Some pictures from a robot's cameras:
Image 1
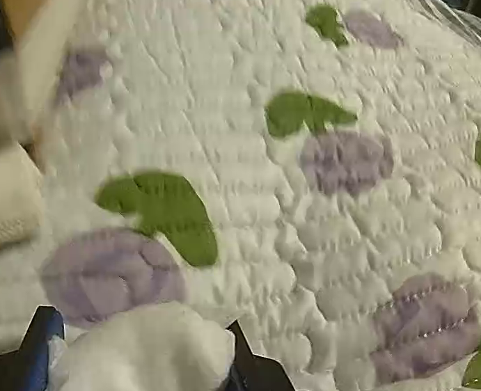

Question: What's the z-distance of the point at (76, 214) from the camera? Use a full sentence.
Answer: The depth at the point at (76, 214) is 14.9 centimeters.

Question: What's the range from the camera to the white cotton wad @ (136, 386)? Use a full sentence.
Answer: Seen from the camera, the white cotton wad @ (136, 386) lies at a depth of 9.0 centimeters.

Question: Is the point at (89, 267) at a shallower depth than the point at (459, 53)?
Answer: Yes

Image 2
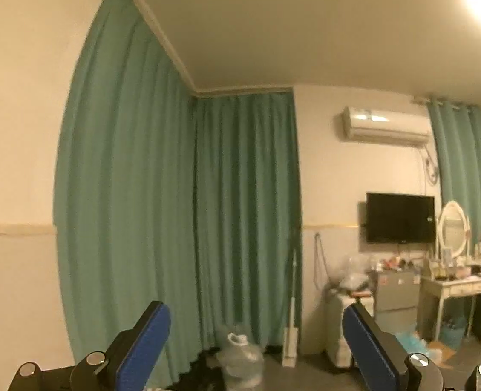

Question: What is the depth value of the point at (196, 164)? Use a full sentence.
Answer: The distance between the lens and the point at (196, 164) is 233.1 centimeters.

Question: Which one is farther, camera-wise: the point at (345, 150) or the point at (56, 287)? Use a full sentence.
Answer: Between the point at (345, 150) and the point at (56, 287), the more distant from the lens is the point at (345, 150).

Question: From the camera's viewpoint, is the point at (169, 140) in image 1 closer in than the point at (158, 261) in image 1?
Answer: No

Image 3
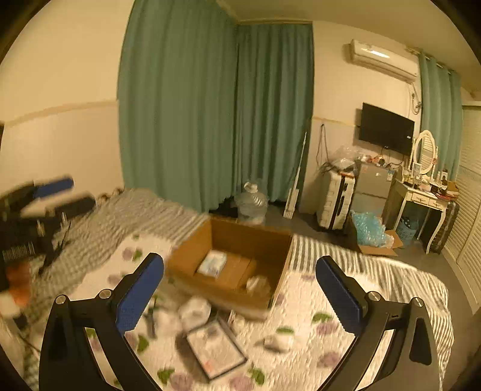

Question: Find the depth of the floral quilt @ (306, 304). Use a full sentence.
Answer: The camera sees the floral quilt @ (306, 304) at a depth of 35.3 centimeters.

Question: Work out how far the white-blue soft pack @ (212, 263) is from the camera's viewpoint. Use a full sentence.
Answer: Seen from the camera, the white-blue soft pack @ (212, 263) lies at a depth of 44.6 centimeters.

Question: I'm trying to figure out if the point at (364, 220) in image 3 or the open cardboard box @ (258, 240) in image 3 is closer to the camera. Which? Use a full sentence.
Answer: Between the point at (364, 220) in image 3 and the open cardboard box @ (258, 240) in image 3, the lens is nearest to the open cardboard box @ (258, 240) in image 3.

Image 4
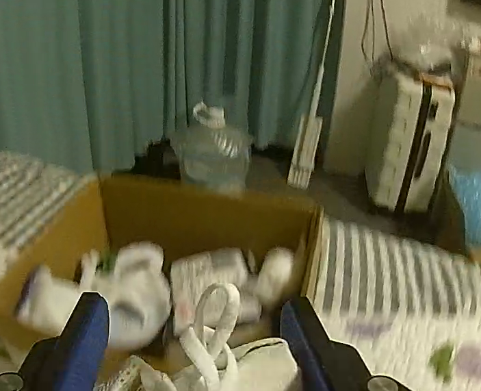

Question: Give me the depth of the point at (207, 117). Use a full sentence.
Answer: The camera is separated from the point at (207, 117) by 154.6 centimeters.

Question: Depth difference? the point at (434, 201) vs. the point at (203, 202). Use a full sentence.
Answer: From the viewpoint, the point at (434, 201) is farther than the point at (203, 202) by approximately 136.2 centimeters.

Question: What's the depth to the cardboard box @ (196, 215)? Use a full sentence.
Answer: The cardboard box @ (196, 215) is at a depth of 33.5 centimeters.

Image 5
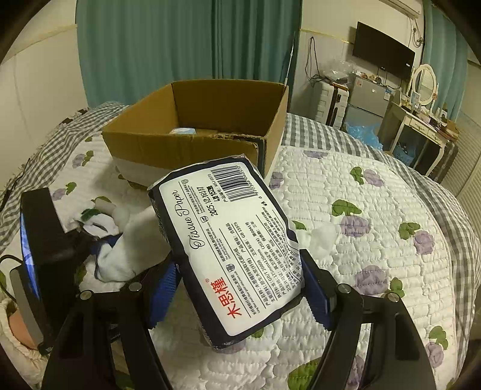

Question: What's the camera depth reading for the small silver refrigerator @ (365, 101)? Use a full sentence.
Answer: The small silver refrigerator @ (365, 101) appears at a camera distance of 118.1 centimeters.

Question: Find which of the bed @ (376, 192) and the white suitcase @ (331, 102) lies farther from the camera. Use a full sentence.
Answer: As for the bed @ (376, 192) and the white suitcase @ (331, 102), the farther away is the white suitcase.

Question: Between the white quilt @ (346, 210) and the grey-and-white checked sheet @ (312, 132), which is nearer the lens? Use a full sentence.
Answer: Of the grey-and-white checked sheet @ (312, 132) and the white quilt @ (346, 210), the lower depth value goes to the white quilt.

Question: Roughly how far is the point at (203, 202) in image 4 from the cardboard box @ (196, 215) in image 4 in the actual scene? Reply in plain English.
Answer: Straight-line distance, the point at (203, 202) in image 4 to the cardboard box @ (196, 215) in image 4: 1.3 centimeters.

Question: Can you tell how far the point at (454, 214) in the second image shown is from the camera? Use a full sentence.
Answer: The range from the camera to the point at (454, 214) in the second image shown is 188.9 centimeters.

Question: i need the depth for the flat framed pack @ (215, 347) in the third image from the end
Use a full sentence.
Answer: The camera's distance to the flat framed pack @ (215, 347) in the third image from the end comes out to 24.0 centimeters.

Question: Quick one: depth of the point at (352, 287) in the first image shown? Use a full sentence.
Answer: The estimated depth of the point at (352, 287) in the first image shown from the camera is 15.2 centimeters.

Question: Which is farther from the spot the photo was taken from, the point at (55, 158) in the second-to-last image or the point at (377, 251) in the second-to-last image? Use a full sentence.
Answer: Checking the point at (55, 158) in the second-to-last image against the point at (377, 251) in the second-to-last image, the farther from the camera turns out to be the point at (55, 158) in the second-to-last image.

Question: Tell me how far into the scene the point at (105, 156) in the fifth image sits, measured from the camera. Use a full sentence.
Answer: The estimated depth of the point at (105, 156) in the fifth image from the camera is 30.9 centimeters.

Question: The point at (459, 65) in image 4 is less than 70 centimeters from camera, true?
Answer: No

